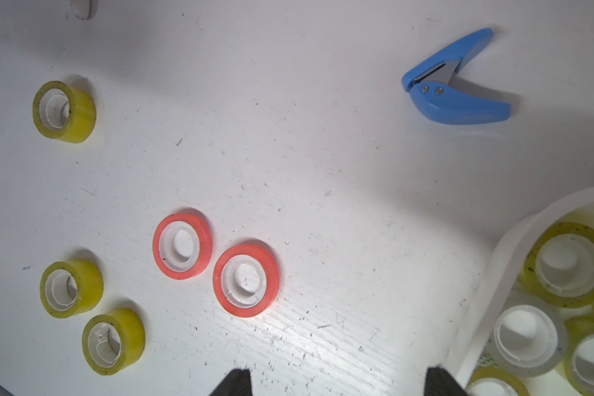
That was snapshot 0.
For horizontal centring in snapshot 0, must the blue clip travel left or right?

Left.

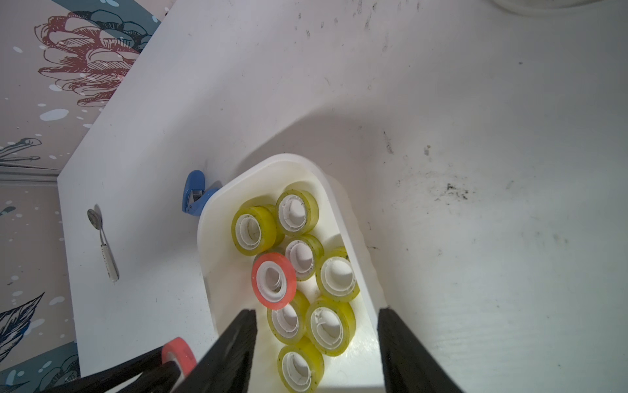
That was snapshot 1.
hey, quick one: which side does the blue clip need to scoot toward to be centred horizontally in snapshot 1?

Right.

